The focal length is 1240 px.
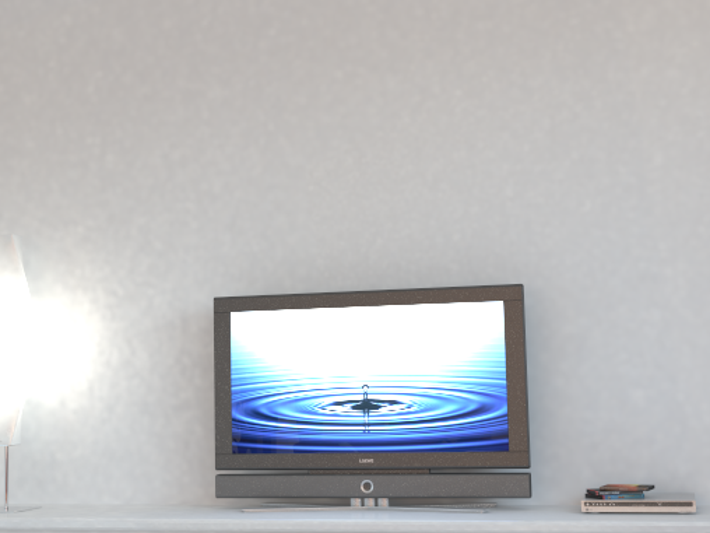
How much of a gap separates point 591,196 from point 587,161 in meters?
0.15

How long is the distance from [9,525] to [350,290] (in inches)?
69.4

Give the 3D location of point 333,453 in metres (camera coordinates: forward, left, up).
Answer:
(5.26, 0.09, -0.79)

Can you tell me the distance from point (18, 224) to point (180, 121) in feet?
3.15

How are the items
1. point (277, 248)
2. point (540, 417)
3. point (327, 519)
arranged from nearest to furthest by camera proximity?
point (327, 519), point (540, 417), point (277, 248)

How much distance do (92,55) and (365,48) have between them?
137 centimetres

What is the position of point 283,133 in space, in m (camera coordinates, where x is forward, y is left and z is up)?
(5.71, 0.33, 0.61)

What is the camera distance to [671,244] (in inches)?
205

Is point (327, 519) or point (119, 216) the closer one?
point (327, 519)

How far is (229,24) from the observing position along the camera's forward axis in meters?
5.83

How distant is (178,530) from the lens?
498 cm

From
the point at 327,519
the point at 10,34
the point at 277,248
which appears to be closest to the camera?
the point at 327,519

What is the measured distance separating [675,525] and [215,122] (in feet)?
9.01

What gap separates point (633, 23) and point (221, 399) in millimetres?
2416

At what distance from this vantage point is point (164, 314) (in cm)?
578

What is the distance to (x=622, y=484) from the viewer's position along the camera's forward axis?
16.4ft

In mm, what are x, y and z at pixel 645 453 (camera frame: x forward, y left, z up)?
(5168, -1203, -777)

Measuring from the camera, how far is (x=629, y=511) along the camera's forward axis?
15.7 feet

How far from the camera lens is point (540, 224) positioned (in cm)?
537

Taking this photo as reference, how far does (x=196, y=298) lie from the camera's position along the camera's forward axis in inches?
226

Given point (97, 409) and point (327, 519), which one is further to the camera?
point (97, 409)

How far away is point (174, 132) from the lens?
5.85 meters

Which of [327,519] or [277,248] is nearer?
[327,519]
